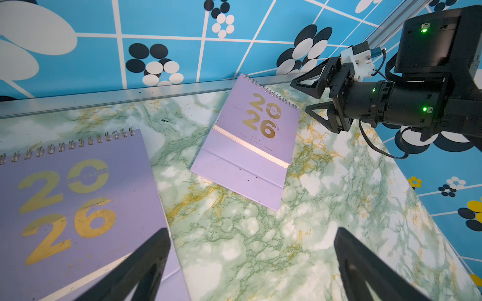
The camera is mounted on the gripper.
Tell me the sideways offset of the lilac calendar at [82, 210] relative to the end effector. left by 0.171 m
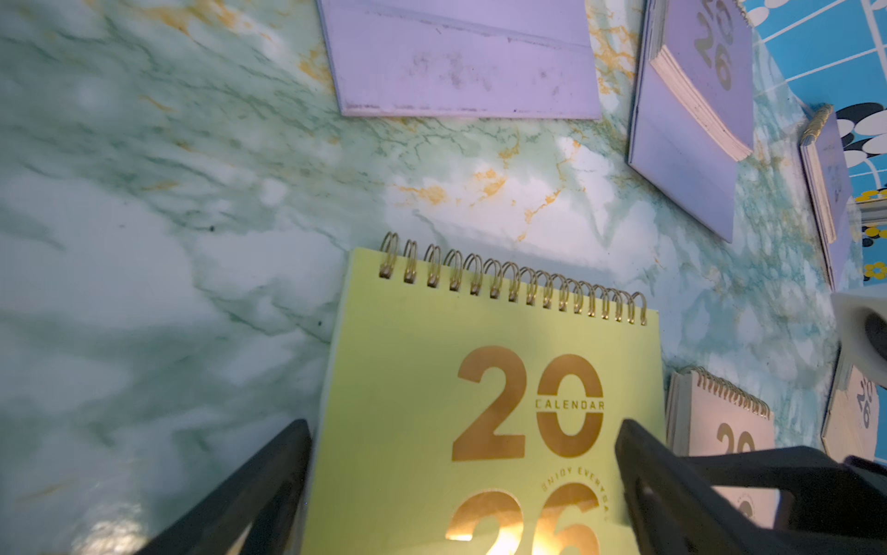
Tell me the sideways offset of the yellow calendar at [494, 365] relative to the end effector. right by 0.014 m
